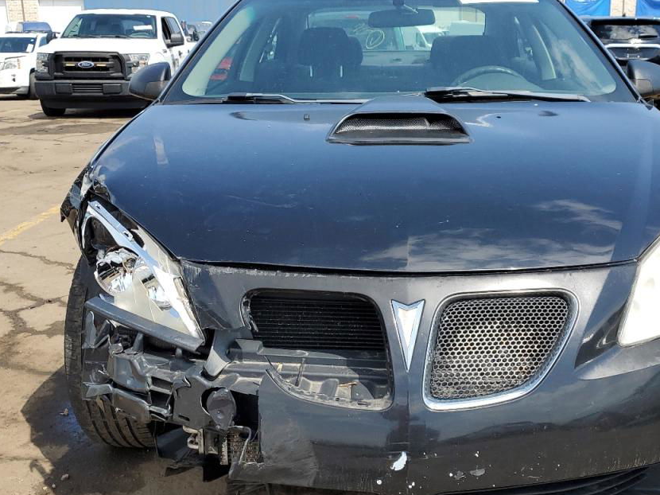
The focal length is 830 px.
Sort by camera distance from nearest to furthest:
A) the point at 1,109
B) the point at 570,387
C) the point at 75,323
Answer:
the point at 570,387
the point at 75,323
the point at 1,109

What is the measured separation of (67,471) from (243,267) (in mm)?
1300

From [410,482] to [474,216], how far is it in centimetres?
60

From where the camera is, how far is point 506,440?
1.64 metres

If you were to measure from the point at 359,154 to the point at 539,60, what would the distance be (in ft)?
3.95

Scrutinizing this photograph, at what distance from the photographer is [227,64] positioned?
3151 mm

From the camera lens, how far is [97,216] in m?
2.09

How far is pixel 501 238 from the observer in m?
1.77

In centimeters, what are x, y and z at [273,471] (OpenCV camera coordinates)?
(-12, 47, 174)

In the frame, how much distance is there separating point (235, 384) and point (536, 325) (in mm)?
639

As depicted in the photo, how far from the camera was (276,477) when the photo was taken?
1.74 metres

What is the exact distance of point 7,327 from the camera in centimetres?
401

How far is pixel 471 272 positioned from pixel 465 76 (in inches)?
56.6

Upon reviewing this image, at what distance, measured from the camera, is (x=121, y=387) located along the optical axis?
1.90m

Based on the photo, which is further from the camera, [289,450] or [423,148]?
[423,148]

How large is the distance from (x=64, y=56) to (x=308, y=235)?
11.8 metres

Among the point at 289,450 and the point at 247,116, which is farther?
the point at 247,116

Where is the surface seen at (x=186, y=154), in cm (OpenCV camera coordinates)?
(-39, -25, 230)

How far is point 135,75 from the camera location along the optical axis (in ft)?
11.9

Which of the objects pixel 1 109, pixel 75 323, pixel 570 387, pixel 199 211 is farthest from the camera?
pixel 1 109

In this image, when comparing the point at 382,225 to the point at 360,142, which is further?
the point at 360,142

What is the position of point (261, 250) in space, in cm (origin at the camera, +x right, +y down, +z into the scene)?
(-15, 1, 182)

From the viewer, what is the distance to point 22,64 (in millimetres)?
17111
